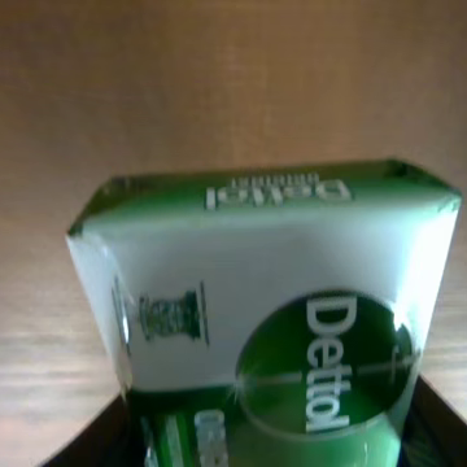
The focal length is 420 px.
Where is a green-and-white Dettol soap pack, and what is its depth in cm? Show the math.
Location: (261, 271)
Endpoints: (95, 313), (431, 313)
Apparent span = 431 - 95 = 336 px
Real span ≈ 5.1 cm
Depth = focal length · real span / apparent span = 420 · 5.1 / 336 = 6.4 cm
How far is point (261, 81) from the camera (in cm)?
13.7
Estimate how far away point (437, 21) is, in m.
0.130
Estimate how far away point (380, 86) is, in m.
0.137
